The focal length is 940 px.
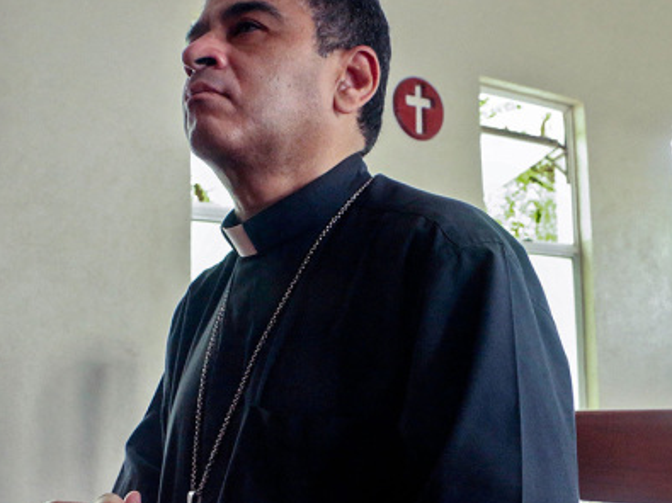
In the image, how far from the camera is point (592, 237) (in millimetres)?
5359

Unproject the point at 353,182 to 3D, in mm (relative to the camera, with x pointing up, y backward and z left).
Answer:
(103, -1427, -25)

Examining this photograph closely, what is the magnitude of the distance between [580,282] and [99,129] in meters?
2.96

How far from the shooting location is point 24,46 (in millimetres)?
3488

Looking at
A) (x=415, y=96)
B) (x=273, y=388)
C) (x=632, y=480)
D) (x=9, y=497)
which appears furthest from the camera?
(x=415, y=96)

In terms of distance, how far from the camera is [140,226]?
3.69 metres

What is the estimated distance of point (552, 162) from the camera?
5430mm

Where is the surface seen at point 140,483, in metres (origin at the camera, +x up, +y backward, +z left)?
(-0.39, -1.54, 0.33)

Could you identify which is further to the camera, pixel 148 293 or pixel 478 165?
pixel 478 165

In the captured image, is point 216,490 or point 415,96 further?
point 415,96

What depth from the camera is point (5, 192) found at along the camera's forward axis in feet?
11.1

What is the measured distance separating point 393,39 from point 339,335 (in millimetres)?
3623

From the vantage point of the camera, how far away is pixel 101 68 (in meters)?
3.67

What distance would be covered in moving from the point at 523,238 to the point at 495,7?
1.25 metres

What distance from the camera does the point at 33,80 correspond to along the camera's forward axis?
3.49 metres

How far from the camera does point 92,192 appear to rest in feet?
11.8

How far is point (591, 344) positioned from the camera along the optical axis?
5285 mm

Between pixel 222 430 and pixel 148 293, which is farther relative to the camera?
pixel 148 293

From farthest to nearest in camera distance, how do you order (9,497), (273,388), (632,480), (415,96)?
(415,96) > (9,497) > (632,480) > (273,388)

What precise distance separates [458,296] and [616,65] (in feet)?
16.5

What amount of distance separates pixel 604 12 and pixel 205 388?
495 cm

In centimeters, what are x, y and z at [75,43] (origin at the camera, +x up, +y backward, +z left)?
(80, -361, 100)

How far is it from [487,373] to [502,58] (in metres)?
4.35
